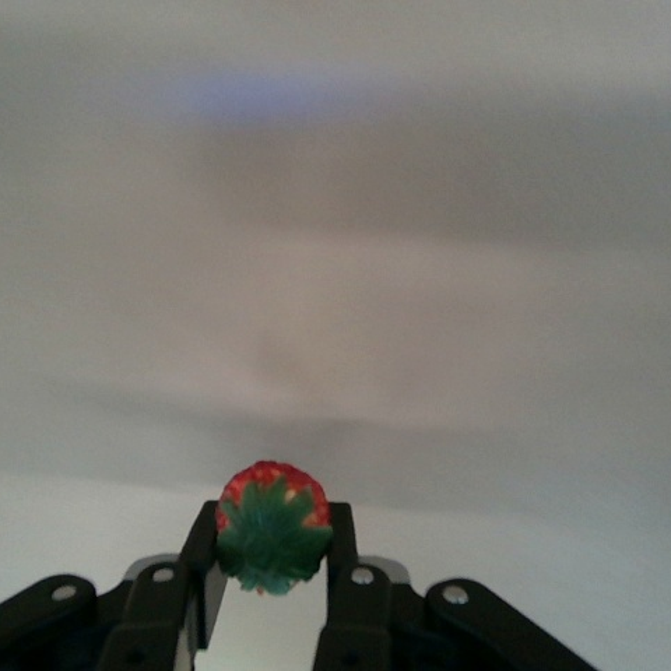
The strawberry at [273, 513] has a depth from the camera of 13 centimeters.
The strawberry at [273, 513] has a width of 3 centimeters.
